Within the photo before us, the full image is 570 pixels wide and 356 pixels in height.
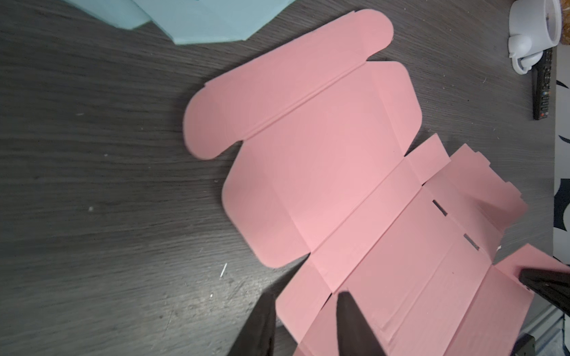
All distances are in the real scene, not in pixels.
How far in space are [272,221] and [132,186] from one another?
88 millimetres

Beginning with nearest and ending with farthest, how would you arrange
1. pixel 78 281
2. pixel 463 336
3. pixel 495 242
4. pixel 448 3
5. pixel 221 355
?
pixel 78 281 → pixel 221 355 → pixel 463 336 → pixel 495 242 → pixel 448 3

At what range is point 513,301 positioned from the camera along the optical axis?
19.2 centimetres

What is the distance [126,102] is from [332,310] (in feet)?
0.63

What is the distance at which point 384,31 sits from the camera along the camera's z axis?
0.716 ft

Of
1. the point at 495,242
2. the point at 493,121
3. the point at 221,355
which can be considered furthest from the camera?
the point at 493,121

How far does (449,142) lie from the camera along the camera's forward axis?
0.903 ft

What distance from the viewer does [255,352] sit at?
0.215ft

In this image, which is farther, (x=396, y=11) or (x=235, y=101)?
(x=396, y=11)

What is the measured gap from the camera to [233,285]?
0.16 meters

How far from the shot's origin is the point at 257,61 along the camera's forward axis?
0.16m

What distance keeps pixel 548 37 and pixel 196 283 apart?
566mm

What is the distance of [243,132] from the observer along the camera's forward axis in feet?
0.53

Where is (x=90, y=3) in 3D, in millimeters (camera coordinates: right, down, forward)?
(-100, -85, 126)

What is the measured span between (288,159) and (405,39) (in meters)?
0.19

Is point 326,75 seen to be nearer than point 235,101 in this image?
No

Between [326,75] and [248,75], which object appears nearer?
[248,75]

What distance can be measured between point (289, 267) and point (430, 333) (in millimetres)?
126

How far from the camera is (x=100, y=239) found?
130mm

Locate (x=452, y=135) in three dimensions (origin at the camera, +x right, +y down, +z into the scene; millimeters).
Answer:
(217, -51, 278)

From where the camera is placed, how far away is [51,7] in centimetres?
12.1

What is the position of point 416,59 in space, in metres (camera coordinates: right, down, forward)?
(0.148, -0.124, 0.245)

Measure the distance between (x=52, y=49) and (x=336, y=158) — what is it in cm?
18.0
